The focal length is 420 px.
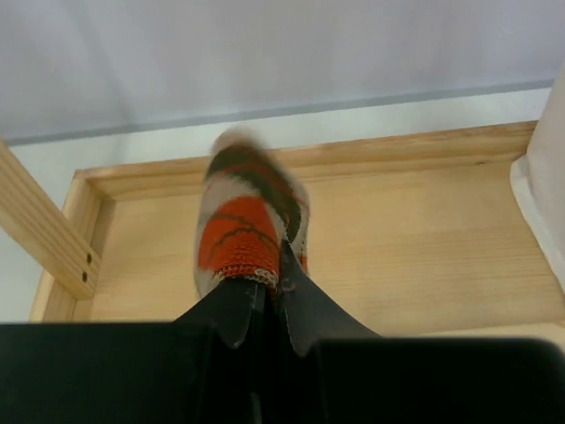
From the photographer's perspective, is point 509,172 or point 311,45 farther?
point 311,45

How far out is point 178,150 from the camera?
1.821ft

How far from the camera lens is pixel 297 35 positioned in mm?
520

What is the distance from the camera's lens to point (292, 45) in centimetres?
53.1

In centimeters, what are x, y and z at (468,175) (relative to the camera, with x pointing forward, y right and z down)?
(48.4, 21.1, -4.2)

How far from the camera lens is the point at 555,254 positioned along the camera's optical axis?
41.4 centimetres

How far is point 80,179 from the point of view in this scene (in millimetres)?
465

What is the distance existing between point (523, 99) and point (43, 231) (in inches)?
23.03

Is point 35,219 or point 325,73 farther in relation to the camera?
point 325,73

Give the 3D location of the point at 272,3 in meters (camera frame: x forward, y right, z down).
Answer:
(0.486, -0.012, -0.245)

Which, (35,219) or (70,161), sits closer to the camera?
(35,219)

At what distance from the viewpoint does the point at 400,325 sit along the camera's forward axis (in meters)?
0.39

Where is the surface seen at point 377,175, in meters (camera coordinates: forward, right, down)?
(0.493, 0.111, -0.043)

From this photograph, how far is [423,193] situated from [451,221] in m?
0.04

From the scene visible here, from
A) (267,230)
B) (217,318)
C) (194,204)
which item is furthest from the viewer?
(194,204)

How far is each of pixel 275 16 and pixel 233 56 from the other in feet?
0.25

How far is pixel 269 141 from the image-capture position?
55.3cm

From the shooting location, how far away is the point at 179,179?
0.48m

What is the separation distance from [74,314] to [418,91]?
52.0 centimetres

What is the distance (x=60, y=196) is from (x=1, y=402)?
559 mm

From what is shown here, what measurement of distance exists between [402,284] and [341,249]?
0.07m

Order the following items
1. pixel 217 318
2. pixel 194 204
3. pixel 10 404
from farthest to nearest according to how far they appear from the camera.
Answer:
pixel 194 204, pixel 217 318, pixel 10 404

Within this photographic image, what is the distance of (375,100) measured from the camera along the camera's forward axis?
0.59m
